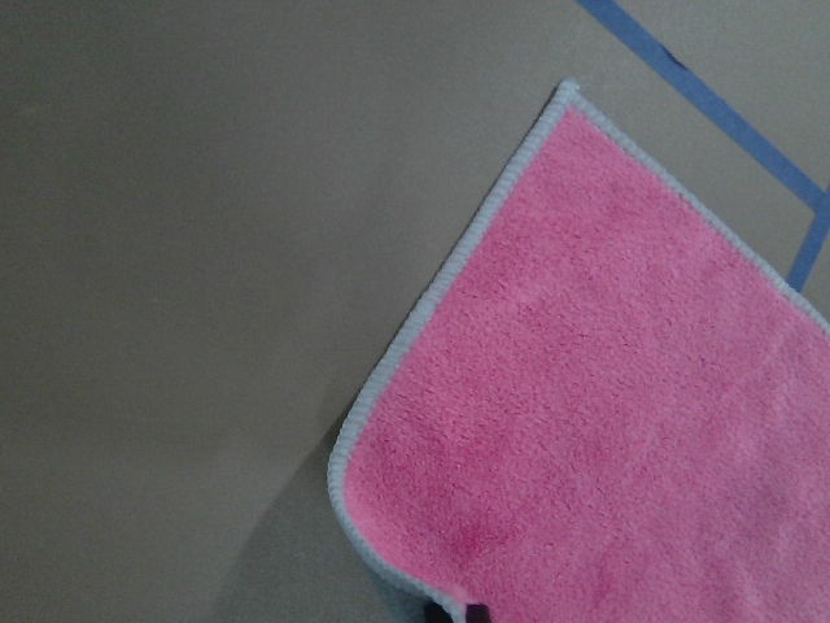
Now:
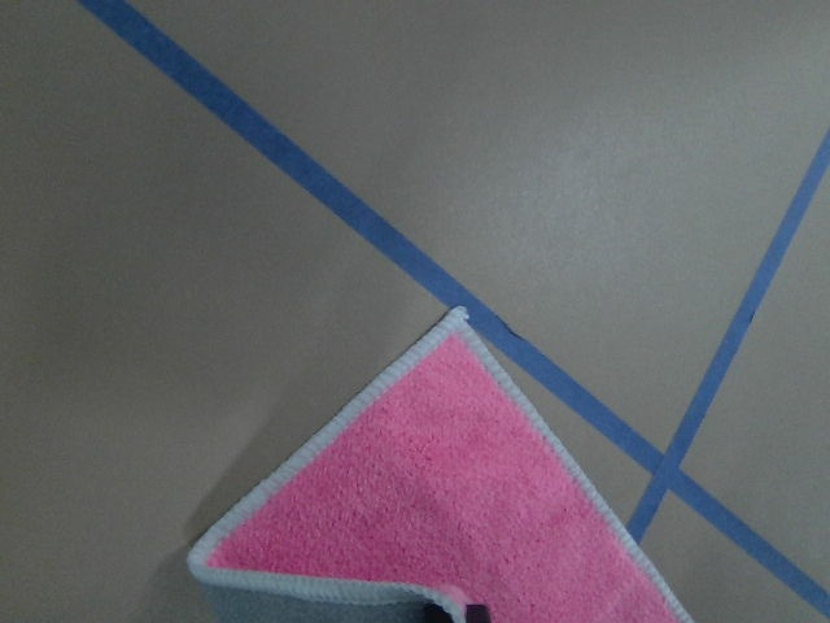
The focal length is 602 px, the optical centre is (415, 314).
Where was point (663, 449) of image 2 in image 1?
[823, 186]
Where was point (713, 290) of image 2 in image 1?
out of view
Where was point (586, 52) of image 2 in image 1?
out of view
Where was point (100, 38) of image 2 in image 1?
out of view
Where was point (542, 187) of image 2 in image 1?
out of view
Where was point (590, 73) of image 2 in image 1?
out of view
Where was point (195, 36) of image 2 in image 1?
out of view
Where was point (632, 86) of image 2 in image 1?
out of view
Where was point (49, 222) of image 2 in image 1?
out of view
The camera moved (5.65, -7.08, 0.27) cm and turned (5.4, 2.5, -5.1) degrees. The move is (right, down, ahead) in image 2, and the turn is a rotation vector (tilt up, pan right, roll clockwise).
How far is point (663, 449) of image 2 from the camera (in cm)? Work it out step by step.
Match in image 1: (823, 186)
Lens distortion: small
Without the rotation = (823, 186) rotated by (-5.4, -2.5, 5.1) degrees = (788, 281)
Disparity in y = 281 - 449 = -168 px
Pixels from centre = 281 - 314 = -33 px
Depth = (focal length * move down - pixels from centre * move ahead) / disparity = (602 * (-7.08) - (-33) * 0.27) / (-168) = (-4262.16 - (-8.91)) / (-168) = -4253.25 / (-168) = 25.3 cm
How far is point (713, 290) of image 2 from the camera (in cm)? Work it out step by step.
Match in image 1: out of view, so can't triangulate
Depth by eye: about 27.2 cm
